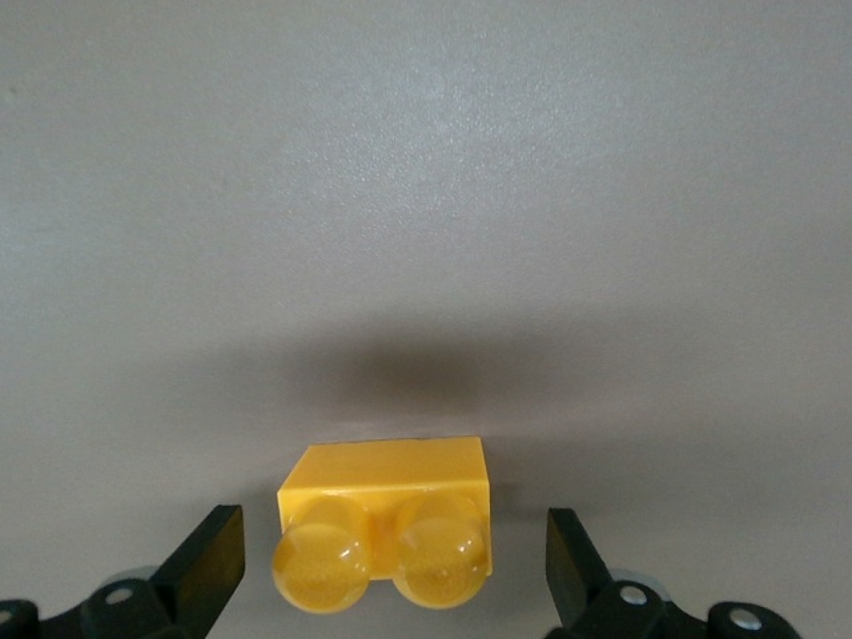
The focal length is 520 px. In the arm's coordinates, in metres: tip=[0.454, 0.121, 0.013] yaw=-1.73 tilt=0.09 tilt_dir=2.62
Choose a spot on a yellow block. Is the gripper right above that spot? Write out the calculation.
Yellow block: at (386, 526)
Where the gripper would land: (397, 520)
Error right in the picture ≈ 0.000 m
Error up in the picture ≈ 0.011 m
Picture right, in the arm's axes = (cos(yaw), sin(yaw)) = (cos(-1.73), sin(-1.73)) = (-0.159, -0.987)
Picture up, in the arm's axes = (-sin(yaw), cos(yaw)) = (0.987, -0.159)
Move = error right × picture right + error up × picture up = 0.000 × (-0.159, -0.987) + 0.011 × (0.987, -0.159) = (0.011, -0.002) m
Goal = tip + move = (0.454, 0.121) + (0.011, -0.002) = (0.465, 0.119) m
Length of the move = √(0.011² + (-0.002)²) = 0.011 m
Lined up (within 0.02 m)? 0.011 < 0.02, so yes
